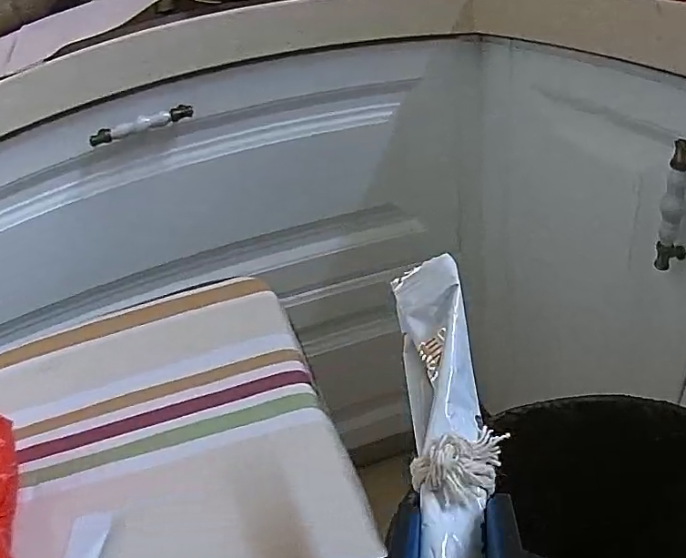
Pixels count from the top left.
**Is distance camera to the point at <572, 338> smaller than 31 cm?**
no

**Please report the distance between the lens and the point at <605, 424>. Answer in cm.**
31.9 cm

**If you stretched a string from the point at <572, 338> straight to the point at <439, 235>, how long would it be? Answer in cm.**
24.5 cm

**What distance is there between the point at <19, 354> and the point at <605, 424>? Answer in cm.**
40.5 cm

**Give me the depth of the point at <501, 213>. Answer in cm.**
71.8 cm

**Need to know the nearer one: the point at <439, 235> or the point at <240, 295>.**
the point at <240, 295>

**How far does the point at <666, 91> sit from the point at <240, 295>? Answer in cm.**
37.5 cm

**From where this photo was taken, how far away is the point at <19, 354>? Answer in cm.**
35.0 cm

